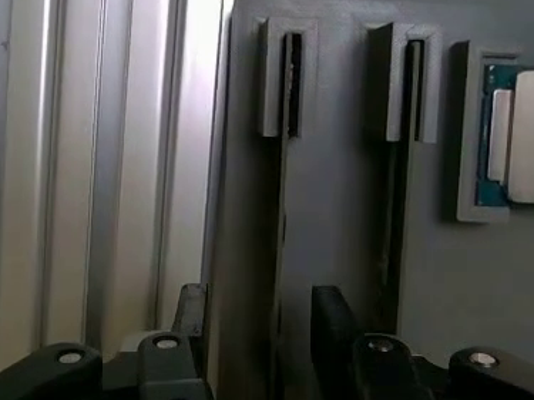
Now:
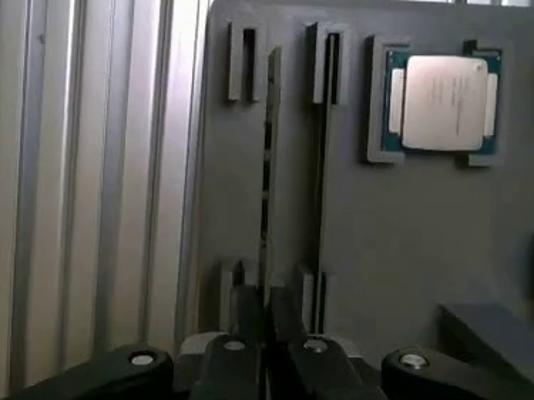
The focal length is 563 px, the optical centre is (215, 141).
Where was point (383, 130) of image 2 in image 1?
[480, 175]
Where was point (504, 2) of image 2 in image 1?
out of view
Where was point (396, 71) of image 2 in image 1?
[499, 93]
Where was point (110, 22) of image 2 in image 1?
[98, 19]
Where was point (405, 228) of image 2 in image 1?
[502, 307]
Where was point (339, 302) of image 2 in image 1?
out of view
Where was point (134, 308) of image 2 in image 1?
out of view
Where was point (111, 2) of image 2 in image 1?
out of view
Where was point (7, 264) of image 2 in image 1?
out of view
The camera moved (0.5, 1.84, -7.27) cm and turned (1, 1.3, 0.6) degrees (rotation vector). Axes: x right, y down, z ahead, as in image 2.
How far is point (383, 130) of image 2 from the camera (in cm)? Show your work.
In image 1: (480, 175)
Lens distortion: small
With the camera's turn undone = (480, 175) rotated by (-1, -1.3, -0.6) degrees = (465, 182)
Shift in x = 465 − 383 = 82 px
Pixels from centre = 465 − 215 = 250 px
Depth = (focal length × move right − pixels from centre × move ahead) ÷ shift = (563 × 0.5 − 250 × (-7.27)) ÷ 82 = (281.5 − (-1817.5)) ÷ 82 = 2099 ÷ 82 = 25.6 cm
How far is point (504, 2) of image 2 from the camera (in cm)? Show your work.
In image 1: out of view, so can't triangulate
Depth ≈ 26.8 cm
